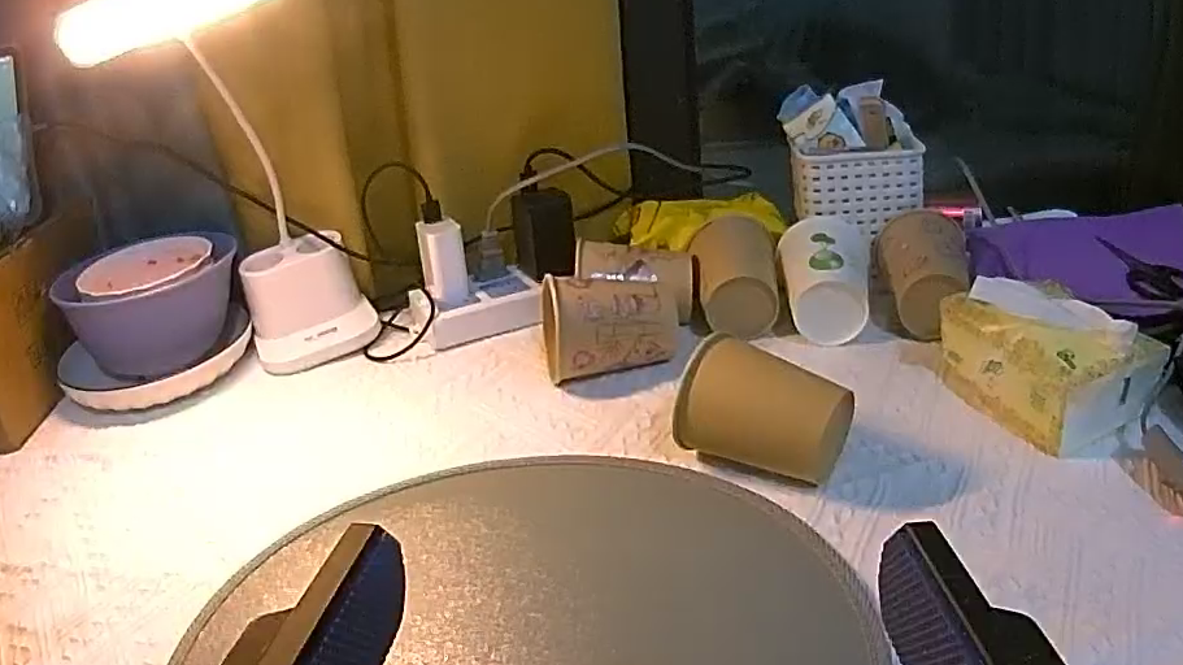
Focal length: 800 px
Q: answer left or right: which way must the plain brown paper cup at pixel x=922, y=246 move to be horizontally centred in the image?
A: left
Q: With the gripper camera view in mind, would the tan paper cup at pixel x=756, y=409 be wider than 4.8 in?
A: No
